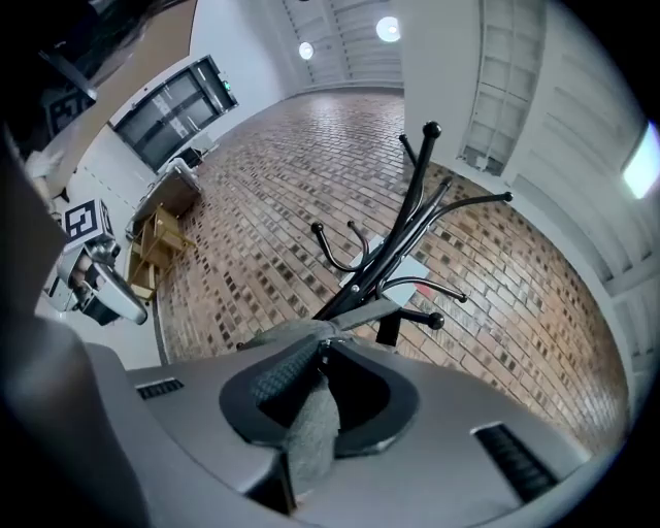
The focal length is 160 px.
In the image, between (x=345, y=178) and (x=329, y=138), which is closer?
(x=345, y=178)

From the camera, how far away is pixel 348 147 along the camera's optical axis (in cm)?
116.2

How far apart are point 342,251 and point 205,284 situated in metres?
0.933

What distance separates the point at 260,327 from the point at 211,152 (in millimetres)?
3947

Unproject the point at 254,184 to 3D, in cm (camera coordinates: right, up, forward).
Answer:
(-65.7, 70.5, 125.0)

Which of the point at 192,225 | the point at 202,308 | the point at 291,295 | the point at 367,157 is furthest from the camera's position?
the point at 192,225

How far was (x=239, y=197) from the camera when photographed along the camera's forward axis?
47.99 inches

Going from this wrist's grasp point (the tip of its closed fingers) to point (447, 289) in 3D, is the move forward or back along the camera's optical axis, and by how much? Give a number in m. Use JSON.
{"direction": "forward", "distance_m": 0.174}

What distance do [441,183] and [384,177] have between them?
0.690 metres

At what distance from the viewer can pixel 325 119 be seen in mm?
1630

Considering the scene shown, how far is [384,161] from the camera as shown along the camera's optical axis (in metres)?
0.988

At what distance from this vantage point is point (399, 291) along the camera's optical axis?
616 mm

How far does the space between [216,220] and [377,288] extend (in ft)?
4.825

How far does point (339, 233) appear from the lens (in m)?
0.805

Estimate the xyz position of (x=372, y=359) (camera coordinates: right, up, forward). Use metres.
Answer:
(0.024, -0.052, 0.074)

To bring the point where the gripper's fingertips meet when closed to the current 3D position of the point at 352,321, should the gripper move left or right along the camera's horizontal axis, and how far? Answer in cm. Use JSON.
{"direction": "right", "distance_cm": 3.4}

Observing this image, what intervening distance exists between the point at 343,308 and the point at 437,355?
53.2 cm

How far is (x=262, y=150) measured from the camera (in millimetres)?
1591

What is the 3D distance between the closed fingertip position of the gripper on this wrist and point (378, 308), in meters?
0.110

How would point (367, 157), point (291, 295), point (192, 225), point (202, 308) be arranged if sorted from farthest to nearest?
point (192, 225) → point (367, 157) → point (202, 308) → point (291, 295)

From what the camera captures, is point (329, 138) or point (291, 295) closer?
point (291, 295)

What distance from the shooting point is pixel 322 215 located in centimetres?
88.8

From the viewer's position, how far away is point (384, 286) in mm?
267

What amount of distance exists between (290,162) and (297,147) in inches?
10.96

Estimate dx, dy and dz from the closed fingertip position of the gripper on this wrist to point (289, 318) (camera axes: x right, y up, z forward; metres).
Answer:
(-0.166, -0.203, 0.573)

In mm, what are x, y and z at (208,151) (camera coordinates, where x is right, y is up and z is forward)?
(-2601, 2446, 2504)

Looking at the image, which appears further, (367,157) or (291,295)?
(367,157)
